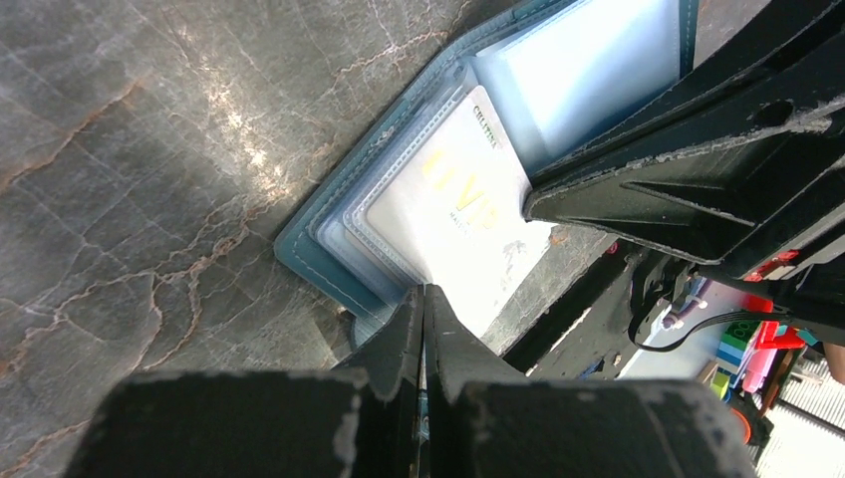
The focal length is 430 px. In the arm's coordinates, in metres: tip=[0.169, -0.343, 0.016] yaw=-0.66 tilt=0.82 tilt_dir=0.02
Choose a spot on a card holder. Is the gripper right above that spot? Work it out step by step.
Card holder: at (362, 286)
Going straight down, the gripper lands at: (405, 283)
Gap right in the picture ≈ -0.021 m
Gap up in the picture ≈ 0.009 m
Picture right, in the arm's axes = (cos(yaw), sin(yaw)) = (cos(-0.66), sin(-0.66)) = (0.790, -0.613)
Picture up, in the arm's axes = (-sin(yaw), cos(yaw)) = (0.613, 0.790)
Move = gap right * picture right + gap up * picture up = -0.021 * (0.790, -0.613) + 0.009 * (0.613, 0.790) = (-0.011, 0.020) m
Target = tip + move = (0.169, -0.343) + (-0.011, 0.020) = (0.158, -0.323) m
Length of the move = sqrt((-0.011)^2 + 0.020^2) = 0.023 m
Lined up (within 0.02 m)? 0.023 >= 0.02, so no
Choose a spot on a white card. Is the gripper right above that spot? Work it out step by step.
White card: at (444, 214)
Going straight down, the gripper lands at: (405, 283)
Gap right in the picture ≈ 0.007 m
Gap up in the picture ≈ 0.028 m
Picture right, in the arm's axes = (cos(yaw), sin(yaw)) = (cos(-0.66), sin(-0.66)) = (0.790, -0.613)
Picture up, in the arm's axes = (-sin(yaw), cos(yaw)) = (0.613, 0.790)
Move = gap right * picture right + gap up * picture up = 0.007 * (0.790, -0.613) + 0.028 * (0.613, 0.790) = (0.023, 0.018) m
Target = tip + move = (0.169, -0.343) + (0.023, 0.018) = (0.192, -0.325) m
Length of the move = sqrt(0.023^2 + 0.018^2) = 0.029 m
Lined up (within 0.02 m)? 0.029 >= 0.02, so no
